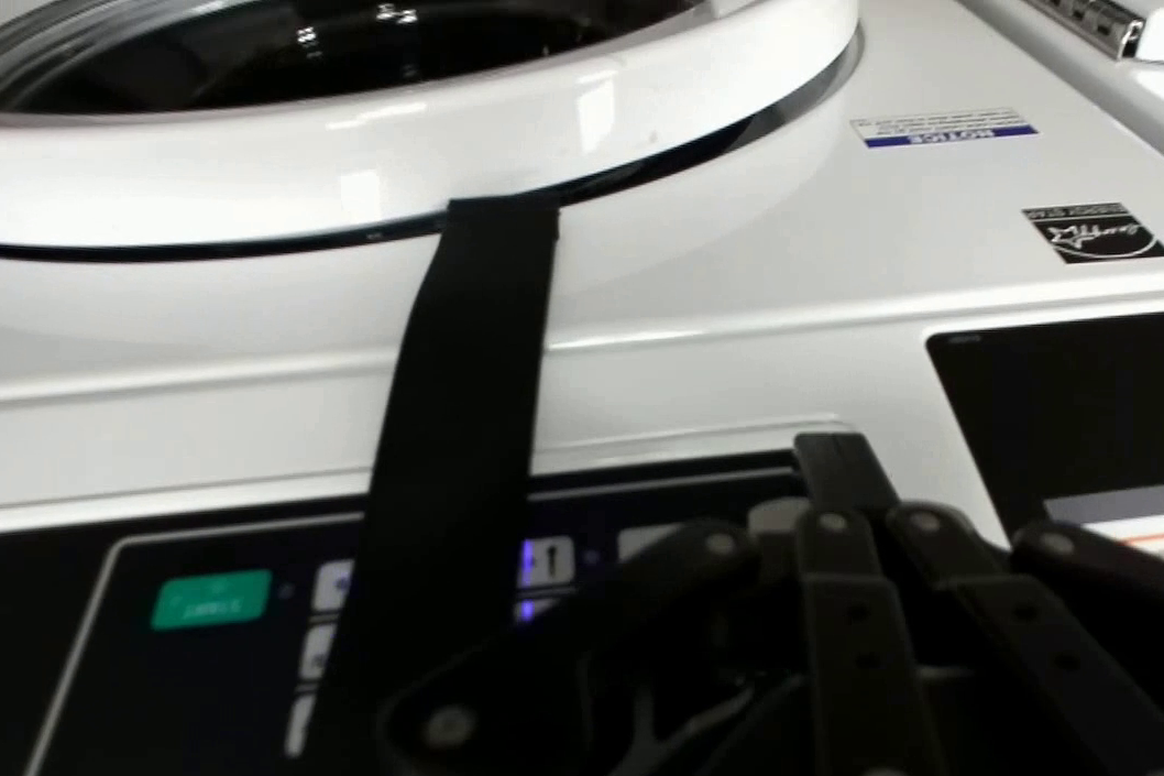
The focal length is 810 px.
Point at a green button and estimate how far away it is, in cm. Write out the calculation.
Location: (208, 599)
Edges: (154, 606), (268, 593)
Size in the image = √((268 - 154)² + (606 - 593)²) = 115 px
True size ≈ 2.4 cm
Depth = focal length · true size / size in the image = 810 · 2.4 / 115 = 16.9 cm
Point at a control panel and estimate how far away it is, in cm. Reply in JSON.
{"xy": [208, 696], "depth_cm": 16.5}
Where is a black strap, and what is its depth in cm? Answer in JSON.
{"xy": [456, 357], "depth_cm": 21.9}
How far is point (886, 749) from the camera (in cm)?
7.3
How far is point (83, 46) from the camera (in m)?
0.460
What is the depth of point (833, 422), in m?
0.209
